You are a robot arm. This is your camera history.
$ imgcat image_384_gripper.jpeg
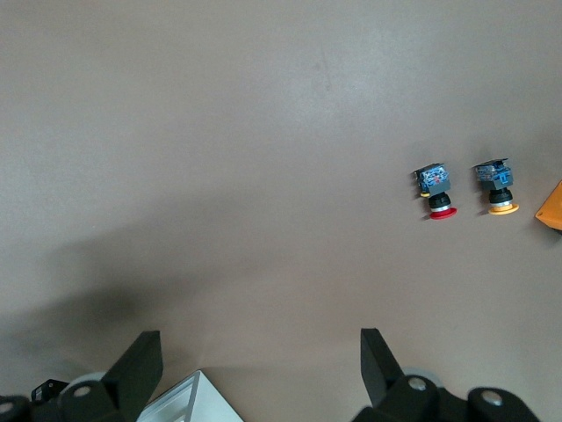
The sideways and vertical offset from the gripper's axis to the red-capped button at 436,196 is 238 millimetres to the right and 44 millimetres up.
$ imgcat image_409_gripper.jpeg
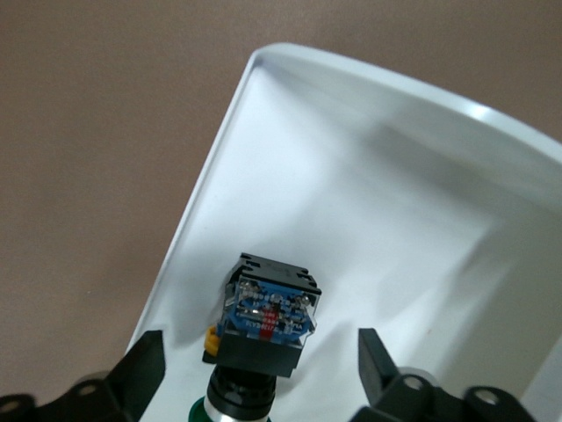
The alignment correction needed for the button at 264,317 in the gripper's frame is 4 millimetres to the right and 24 millimetres up.
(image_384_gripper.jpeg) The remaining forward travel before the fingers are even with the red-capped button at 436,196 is 334 millimetres.
